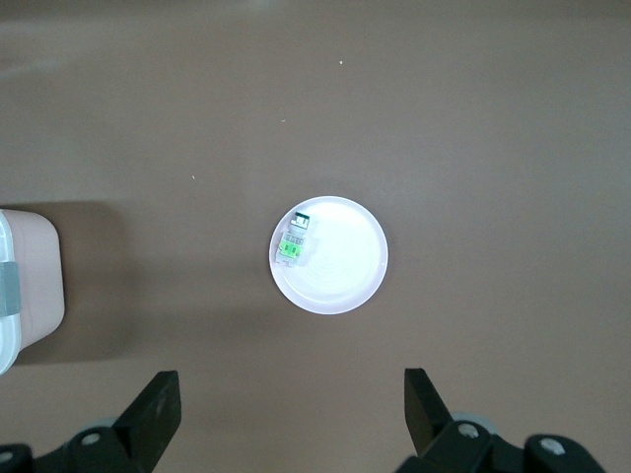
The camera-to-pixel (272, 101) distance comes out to 23.5 inches.
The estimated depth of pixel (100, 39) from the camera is 23.2 inches.
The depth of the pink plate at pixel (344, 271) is 23.9 inches.
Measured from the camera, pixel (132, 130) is 23.5 inches away.
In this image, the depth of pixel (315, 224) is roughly 23.7 inches.
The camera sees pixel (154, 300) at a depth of 24.0 inches.
